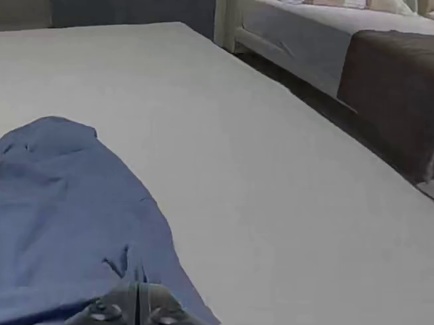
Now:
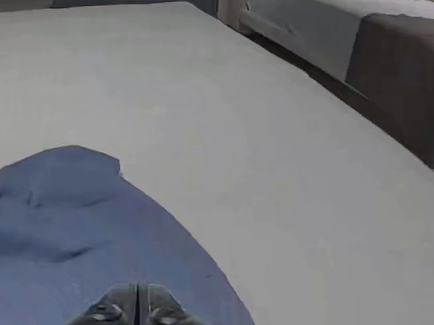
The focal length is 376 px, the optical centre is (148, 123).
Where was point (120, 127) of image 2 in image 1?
[108, 137]
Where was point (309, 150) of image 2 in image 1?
[283, 158]
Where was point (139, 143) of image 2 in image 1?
[125, 152]
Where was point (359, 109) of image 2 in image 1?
[351, 124]
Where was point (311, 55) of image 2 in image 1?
[304, 72]
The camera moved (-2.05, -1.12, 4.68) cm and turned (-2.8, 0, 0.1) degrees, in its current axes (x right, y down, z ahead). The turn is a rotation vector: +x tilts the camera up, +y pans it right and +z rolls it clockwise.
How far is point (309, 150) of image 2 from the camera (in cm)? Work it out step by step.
Match in image 1: (283, 158)
Lens distortion: too large to triangulate
Depth ≈ 45.5 cm
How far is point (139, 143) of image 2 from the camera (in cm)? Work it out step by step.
Match in image 1: (125, 152)
Lens distortion: small
Corrected for the turn = (125, 152) rotated by (2.8, 0, -0.1) degrees = (125, 134)
Disparity in x = 125 - 139 = -14 px
Pixels from centre = 125 - 148 = -23 px
Depth = (focal length * move right - pixels from centre * move ahead) / disparity = (376 * (-2.05) - (-23) * 4.68) / (-14) = (-770.8 - (-107.64)) / (-14) = -663.16 / (-14) = 47.4 cm
